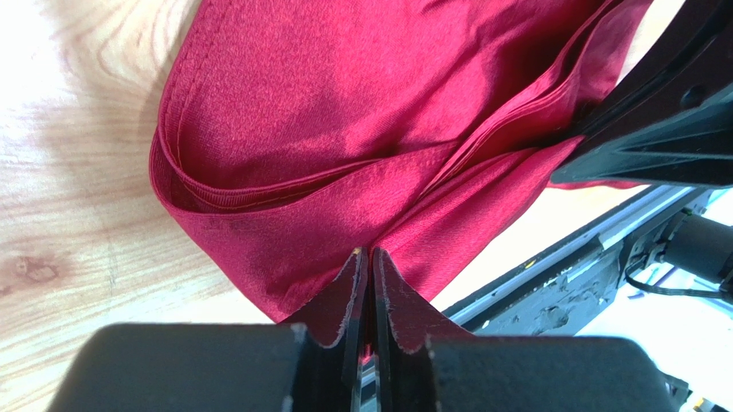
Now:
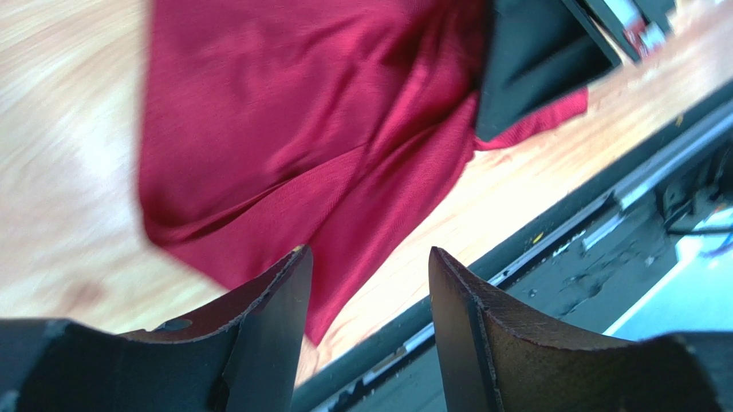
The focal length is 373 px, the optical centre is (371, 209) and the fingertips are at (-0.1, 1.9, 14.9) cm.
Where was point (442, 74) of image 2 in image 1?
[559, 94]
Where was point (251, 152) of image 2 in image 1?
[339, 109]
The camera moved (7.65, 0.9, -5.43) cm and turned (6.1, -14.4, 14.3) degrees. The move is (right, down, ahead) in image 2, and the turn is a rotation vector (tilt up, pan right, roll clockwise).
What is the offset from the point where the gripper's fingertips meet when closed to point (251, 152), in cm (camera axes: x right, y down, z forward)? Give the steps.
Same point in image 1: (339, 109)
Lens distortion: small
Without the rotation = (339, 109) rotated by (-6.1, 14.4, -14.3) degrees = (414, 149)
Shift in x = 414 - 251 = 163 px
Pixels from centre = 414 - 371 = 43 px
Depth = (focal length * move right - pixels from centre * move ahead) / shift = (373 * 7.65 - 43 * (-5.43)) / 163 = (2853.45 - (-233.49)) / 163 = 3086.94 / 163 = 18.9 cm
Right of the camera = (x - centre x) * depth / focal length = (251 - 371) * 18.9 / 373 = -6.1 cm
Down from the camera = (y - centre y) * depth / focal length = (152 - 209) * 18.9 / 373 = -2.9 cm
From the fingertips = (right, down, depth) - fingertips = (-6.1, -2.9, 18.9) - (-0.1, 1.9, 14.9) = (-6.0, -4.8, 4.0) cm
Between the fingers? no
